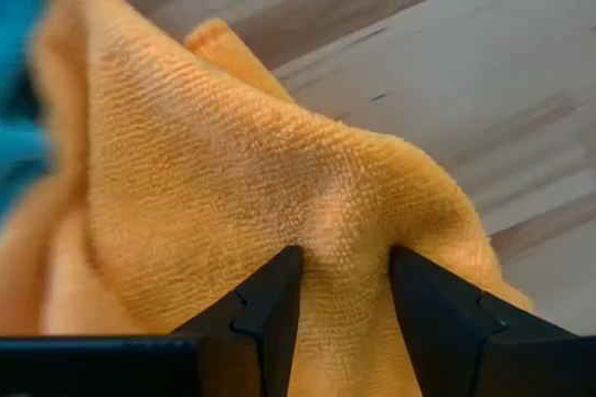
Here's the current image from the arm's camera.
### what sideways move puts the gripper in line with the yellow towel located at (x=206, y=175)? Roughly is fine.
About 4 centimetres to the left.

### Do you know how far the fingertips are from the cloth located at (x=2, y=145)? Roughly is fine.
I estimate 10 centimetres.

